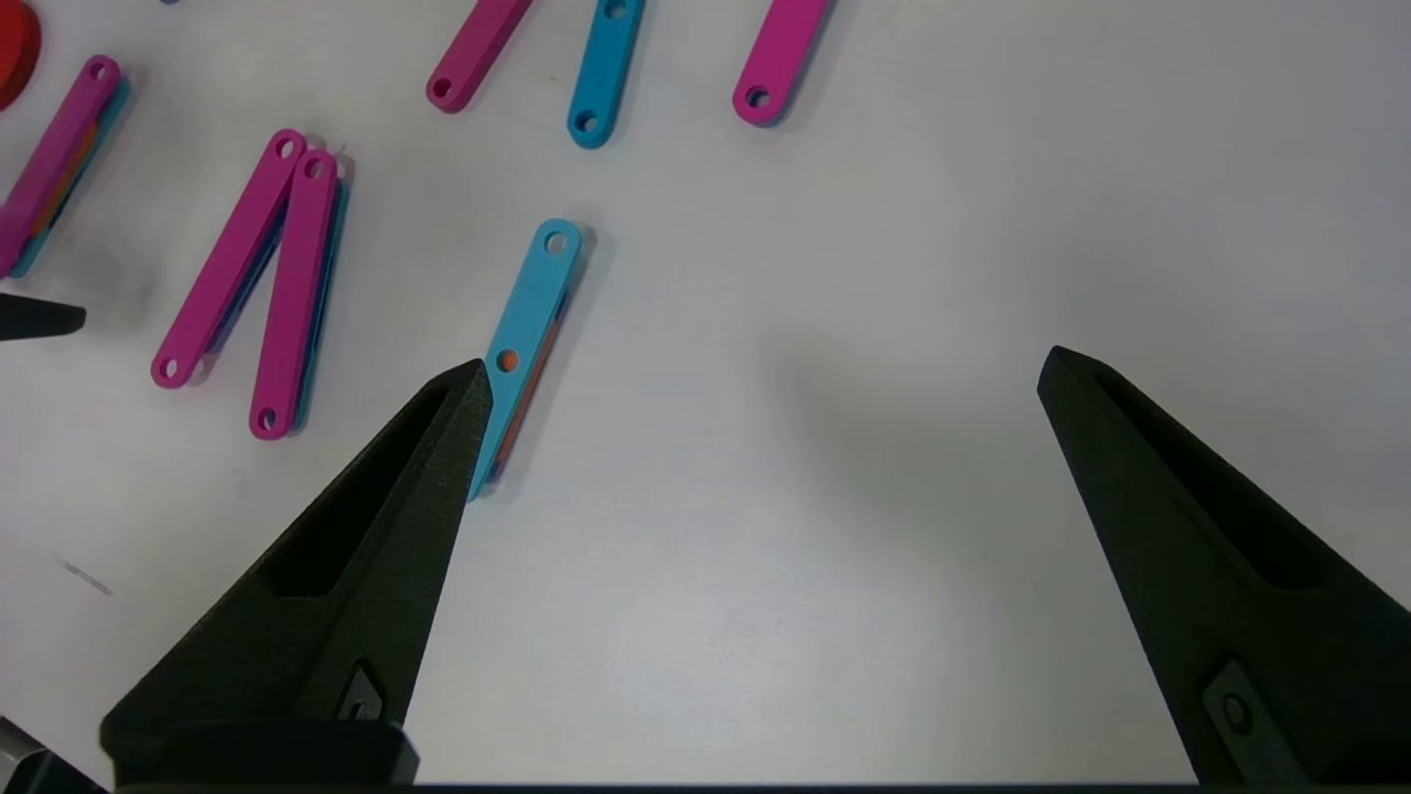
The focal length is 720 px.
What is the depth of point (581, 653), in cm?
27.0
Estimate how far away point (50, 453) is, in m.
0.34
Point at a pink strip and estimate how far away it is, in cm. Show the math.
Pixel: (213, 293)
Opposite edges: (164, 386), (298, 133)
Size in pixels = sqrt((298 - 164)**2 + (386 - 133)**2) = 286 px
Real size ~ 12.8 cm
Depth = focal length * real size / size in pixels = 720 * 12.8 / 286 = 32.2 cm
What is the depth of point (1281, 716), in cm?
6.9
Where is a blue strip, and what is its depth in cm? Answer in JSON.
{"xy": [595, 103], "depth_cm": 29.2}
